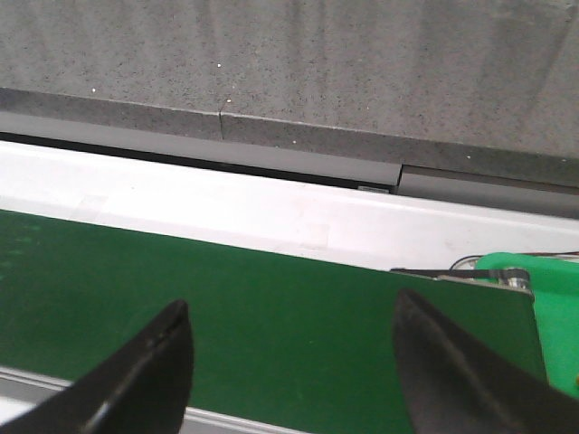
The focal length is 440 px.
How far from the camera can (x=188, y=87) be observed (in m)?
0.565

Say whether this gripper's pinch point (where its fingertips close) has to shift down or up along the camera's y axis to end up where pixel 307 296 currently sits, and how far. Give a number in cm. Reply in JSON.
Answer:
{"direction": "down", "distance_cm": 4.3}

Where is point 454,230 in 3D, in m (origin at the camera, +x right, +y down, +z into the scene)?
(0.195, 0.027, 0.519)

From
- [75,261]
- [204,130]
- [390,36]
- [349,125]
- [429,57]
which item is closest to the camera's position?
[75,261]

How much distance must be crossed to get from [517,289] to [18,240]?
44.6cm

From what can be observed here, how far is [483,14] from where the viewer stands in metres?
0.726

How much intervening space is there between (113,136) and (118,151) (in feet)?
0.085

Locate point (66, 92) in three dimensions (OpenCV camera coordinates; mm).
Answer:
(-270, -140, 551)

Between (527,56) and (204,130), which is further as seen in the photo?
(527,56)

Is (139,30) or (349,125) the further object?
(139,30)

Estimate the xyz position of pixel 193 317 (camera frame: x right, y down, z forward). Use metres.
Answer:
(-0.076, 0.090, 0.360)

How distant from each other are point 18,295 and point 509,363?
15.71 inches

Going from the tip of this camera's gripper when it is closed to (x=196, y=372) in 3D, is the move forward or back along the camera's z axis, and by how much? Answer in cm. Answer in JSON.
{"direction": "forward", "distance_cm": 21.2}

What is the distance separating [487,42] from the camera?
0.655m

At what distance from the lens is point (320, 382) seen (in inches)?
12.74

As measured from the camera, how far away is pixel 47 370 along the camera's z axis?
329 mm

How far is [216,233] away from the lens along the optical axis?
515 mm

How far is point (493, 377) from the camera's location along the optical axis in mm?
73

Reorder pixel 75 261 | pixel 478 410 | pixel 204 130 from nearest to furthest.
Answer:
pixel 478 410, pixel 75 261, pixel 204 130

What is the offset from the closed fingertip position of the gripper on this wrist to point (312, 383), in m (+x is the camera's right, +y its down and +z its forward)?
(0.016, 0.096, 0.207)

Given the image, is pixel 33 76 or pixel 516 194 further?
pixel 33 76

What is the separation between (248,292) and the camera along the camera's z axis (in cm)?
37.6

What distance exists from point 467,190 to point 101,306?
42.3cm

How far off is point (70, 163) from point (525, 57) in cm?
63.7

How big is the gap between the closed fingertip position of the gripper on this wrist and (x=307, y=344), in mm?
240

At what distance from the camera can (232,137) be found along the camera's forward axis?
543 mm

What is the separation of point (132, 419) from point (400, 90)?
1.786 feet
